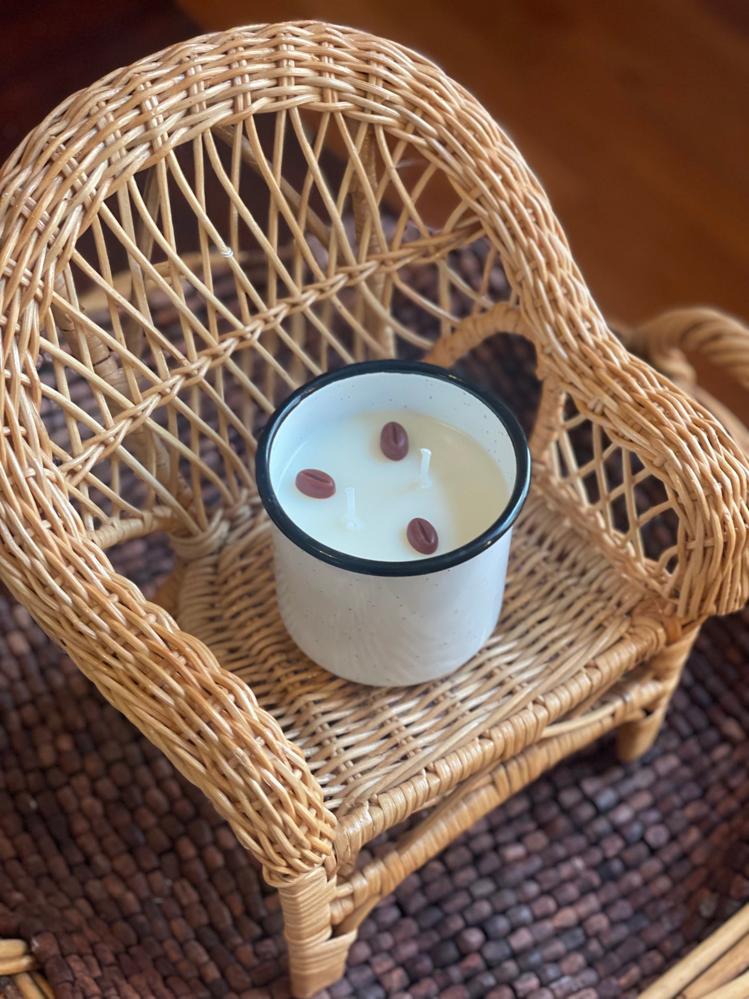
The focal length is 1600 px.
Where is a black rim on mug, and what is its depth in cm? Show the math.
Position in the image: (370, 562)
Edge pixels: (255, 470), (528, 480)
Size in the image = sqrt((528 - 255)^2 + (480 - 470)^2) = 273 px
Real size ≈ 8.4 cm
Distance from the camera = focal length * real size / size in the image = 1600 * 8.4 / 273 = 49.2 cm
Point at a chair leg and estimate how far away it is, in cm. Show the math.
Position in the image: (656, 713)
Edge pixels: (625, 762), (693, 629)
Size in the image = sqrt((693 - 625)^2 + (762 - 629)^2) = 149 px
Real size ≈ 5.8 cm
Distance from the camera = focal length * real size / size in the image = 1600 * 5.8 / 149 = 62.3 cm
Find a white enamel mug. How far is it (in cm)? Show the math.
Position in the image: (376, 591)
Edge pixels: (387, 684), (396, 361)
Size in the image = sqrt((396 - 387)^2 + (684 - 361)^2) = 323 px
Real size ≈ 10.3 cm
Distance from the camera = focal length * real size / size in the image = 1600 * 10.3 / 323 = 51.0 cm
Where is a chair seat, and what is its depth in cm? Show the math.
Position in the image: (433, 711)
Edge pixels: (225, 667), (648, 651)
Size in the image = sqrt((648 - 225)^2 + (667 - 651)^2) = 423 px
Real size ≈ 14.5 cm
Distance from the camera = focal length * real size / size in the image = 1600 * 14.5 / 423 = 54.8 cm
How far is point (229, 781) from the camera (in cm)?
46.1
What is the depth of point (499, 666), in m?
0.546
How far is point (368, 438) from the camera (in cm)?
53.1
